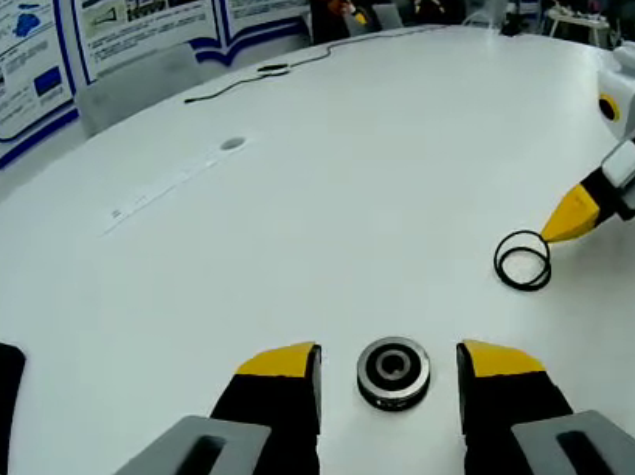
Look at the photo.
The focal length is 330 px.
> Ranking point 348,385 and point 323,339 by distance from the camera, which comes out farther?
point 323,339
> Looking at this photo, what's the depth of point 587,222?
0.170 m
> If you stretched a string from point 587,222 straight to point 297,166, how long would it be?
0.327 m
